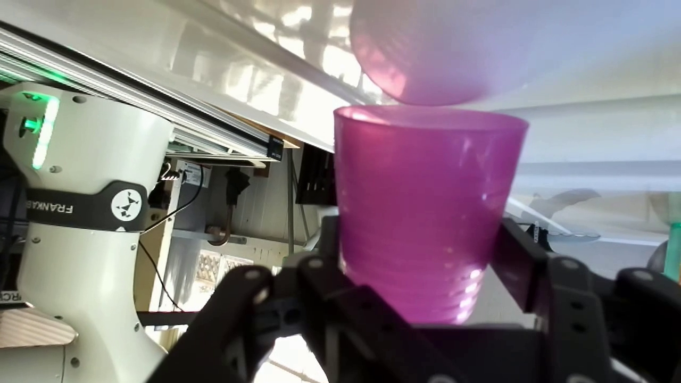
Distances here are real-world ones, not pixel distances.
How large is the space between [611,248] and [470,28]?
970 millimetres

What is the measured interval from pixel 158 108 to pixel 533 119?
416 millimetres

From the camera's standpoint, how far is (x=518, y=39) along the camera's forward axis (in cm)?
12.2

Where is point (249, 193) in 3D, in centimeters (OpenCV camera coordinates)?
(-50.4, 0.1, 209.4)

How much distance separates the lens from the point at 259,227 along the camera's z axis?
205.1 cm

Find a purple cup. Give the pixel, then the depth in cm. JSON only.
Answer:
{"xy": [429, 185], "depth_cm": 12.7}

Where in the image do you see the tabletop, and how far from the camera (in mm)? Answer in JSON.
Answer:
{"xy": [574, 62], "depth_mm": 132}

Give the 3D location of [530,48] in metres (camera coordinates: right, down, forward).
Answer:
(0.060, -0.047, 0.127)

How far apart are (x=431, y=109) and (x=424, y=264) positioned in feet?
0.253

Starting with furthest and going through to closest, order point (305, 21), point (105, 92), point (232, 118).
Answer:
1. point (232, 118)
2. point (105, 92)
3. point (305, 21)

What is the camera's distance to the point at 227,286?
0.108 meters

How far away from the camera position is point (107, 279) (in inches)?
17.61

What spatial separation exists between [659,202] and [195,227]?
201.3 cm

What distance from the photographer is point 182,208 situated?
6.199ft

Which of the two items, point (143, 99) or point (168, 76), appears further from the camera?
point (143, 99)

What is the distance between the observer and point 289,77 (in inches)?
7.04

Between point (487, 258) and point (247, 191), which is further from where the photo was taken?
point (247, 191)

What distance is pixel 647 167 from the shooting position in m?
0.252

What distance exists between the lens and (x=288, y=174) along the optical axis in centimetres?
182.8
